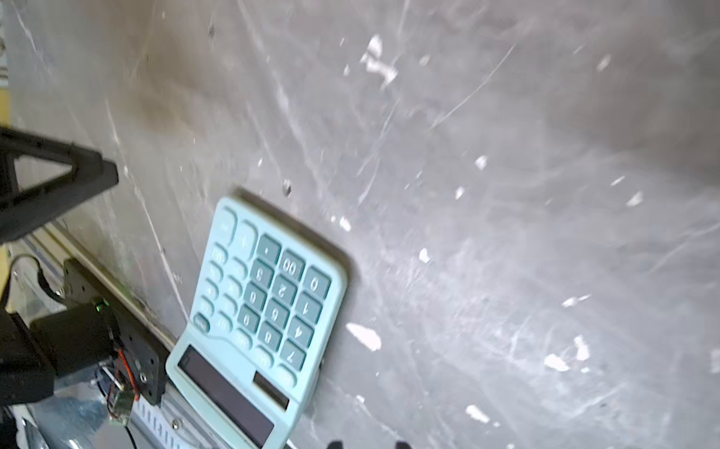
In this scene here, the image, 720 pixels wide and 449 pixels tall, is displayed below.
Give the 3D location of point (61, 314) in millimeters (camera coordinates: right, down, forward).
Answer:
(-306, 86, 400)

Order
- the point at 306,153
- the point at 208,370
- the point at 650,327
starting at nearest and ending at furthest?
the point at 650,327, the point at 306,153, the point at 208,370

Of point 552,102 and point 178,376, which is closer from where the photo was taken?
point 552,102

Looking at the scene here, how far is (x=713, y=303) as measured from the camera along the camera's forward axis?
0.15 meters

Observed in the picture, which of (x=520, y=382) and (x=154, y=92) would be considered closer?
(x=520, y=382)

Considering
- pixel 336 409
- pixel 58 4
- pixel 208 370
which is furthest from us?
pixel 58 4

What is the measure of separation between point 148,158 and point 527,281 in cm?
32.7

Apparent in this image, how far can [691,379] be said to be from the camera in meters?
0.16

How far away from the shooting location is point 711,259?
0.15m

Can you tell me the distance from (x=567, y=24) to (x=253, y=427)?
0.942 ft

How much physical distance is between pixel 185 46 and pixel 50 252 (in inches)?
14.90

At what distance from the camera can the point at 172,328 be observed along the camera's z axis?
38.1 centimetres

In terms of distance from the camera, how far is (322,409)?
0.930ft

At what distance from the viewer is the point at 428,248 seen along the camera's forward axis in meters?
0.22

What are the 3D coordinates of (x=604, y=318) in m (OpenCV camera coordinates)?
(0.110, 0.039, 0.176)

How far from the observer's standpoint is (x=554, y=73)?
0.17 metres

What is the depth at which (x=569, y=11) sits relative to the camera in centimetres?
16.8

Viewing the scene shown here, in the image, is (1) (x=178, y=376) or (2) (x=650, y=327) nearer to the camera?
(2) (x=650, y=327)

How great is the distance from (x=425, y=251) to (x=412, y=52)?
0.10 meters

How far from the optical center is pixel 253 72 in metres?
0.27

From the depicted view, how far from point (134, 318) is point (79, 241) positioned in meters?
0.14

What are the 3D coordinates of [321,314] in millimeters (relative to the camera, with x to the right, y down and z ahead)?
(-24, 54, 249)

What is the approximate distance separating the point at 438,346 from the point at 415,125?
0.380 ft
